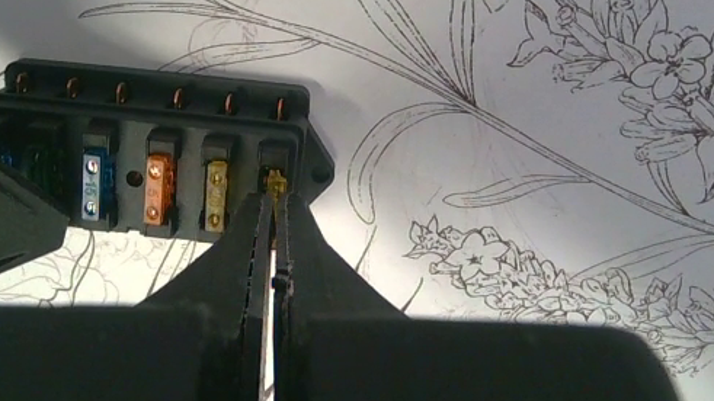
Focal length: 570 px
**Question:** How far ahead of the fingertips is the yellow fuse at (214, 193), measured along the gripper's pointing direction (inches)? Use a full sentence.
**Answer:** Along the gripper's pointing direction, the yellow fuse at (214, 193) lies ahead of the fingertips by 0.4in.

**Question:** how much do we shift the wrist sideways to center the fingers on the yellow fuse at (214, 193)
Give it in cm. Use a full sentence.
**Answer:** The arm's lateral step to align the jaws with the yellow fuse at (214, 193) is 1.3cm left.

